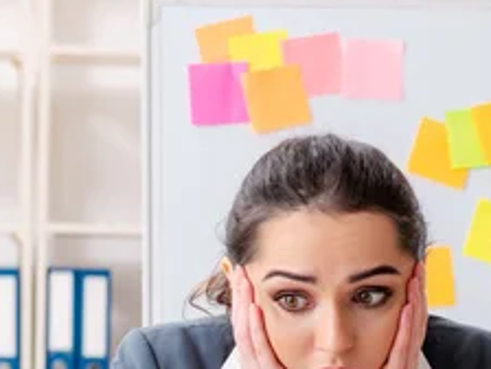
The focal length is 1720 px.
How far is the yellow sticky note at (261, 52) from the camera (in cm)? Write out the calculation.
Endpoints: (228, 43), (286, 38)
True size: about 9.0 cm
Size in pixels = sqrt((286 - 228)^2 + (43 - 38)^2) = 58 px
Distance from the camera = focal length * true size / size in pixels = 1720 * 9.0 / 58 = 266.9 cm
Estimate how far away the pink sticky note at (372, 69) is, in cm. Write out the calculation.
Endpoints: (341, 69), (403, 69)
True size: about 9.7 cm
Size in pixels = 403 - 341 = 62 px
Distance from the camera = focal length * true size / size in pixels = 1720 * 9.7 / 62 = 269.1 cm
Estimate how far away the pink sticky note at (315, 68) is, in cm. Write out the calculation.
Endpoints: (312, 34), (312, 96)
True size: about 9.6 cm
Size in pixels = 96 - 34 = 62 px
Distance from the camera = focal length * true size / size in pixels = 1720 * 9.6 / 62 = 266.3 cm
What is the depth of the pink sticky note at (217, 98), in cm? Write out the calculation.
Endpoints: (217, 63), (217, 126)
True size: about 9.7 cm
Size in pixels = 126 - 63 = 63 px
Distance from the camera = focal length * true size / size in pixels = 1720 * 9.7 / 63 = 264.8 cm
